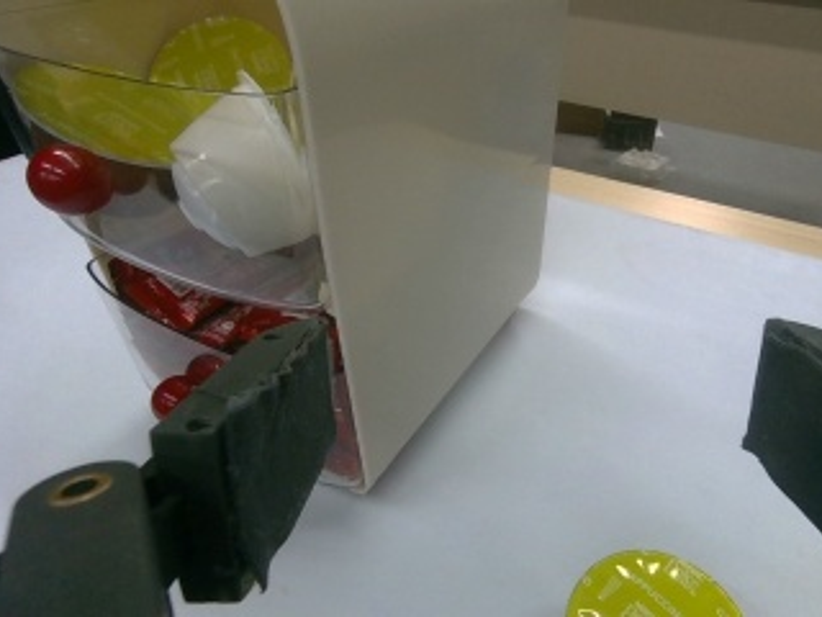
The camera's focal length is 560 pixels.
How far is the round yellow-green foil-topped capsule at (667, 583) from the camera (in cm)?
17.0
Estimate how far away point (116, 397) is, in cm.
26.2
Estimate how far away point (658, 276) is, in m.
0.358
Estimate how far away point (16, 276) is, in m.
0.333
